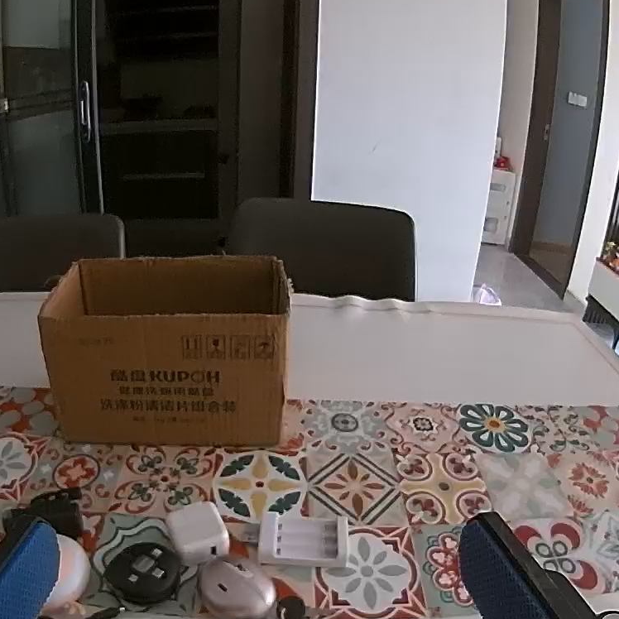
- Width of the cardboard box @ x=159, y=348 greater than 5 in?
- Yes.
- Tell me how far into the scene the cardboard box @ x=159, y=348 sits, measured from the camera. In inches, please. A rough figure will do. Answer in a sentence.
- Relative to the camera, the cardboard box @ x=159, y=348 sits at a depth of 18 in.
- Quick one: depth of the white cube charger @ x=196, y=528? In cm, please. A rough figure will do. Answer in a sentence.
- Seen from the camera, the white cube charger @ x=196, y=528 lies at a depth of 39 cm.
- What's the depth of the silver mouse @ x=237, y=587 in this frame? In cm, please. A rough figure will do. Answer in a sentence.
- The distance from the camera to the silver mouse @ x=237, y=587 is 35 cm.
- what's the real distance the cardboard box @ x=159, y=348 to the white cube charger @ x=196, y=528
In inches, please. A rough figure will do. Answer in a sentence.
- Measured in 3D, the distance from the cardboard box @ x=159, y=348 to the white cube charger @ x=196, y=528 is 6 in.
